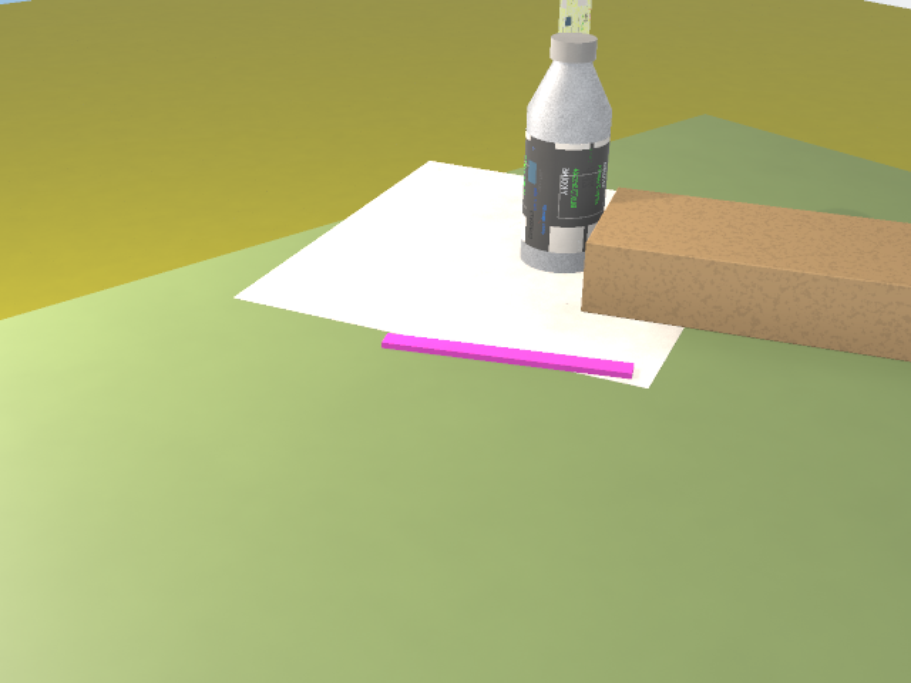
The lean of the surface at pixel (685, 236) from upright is 90°.
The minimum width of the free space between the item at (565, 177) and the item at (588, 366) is 124 millimeters.
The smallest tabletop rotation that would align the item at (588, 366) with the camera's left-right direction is 13°.
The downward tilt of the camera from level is 27°.
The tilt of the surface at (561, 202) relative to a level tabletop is 90°.
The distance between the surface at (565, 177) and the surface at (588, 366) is 155 millimeters.
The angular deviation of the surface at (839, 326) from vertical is 0°.
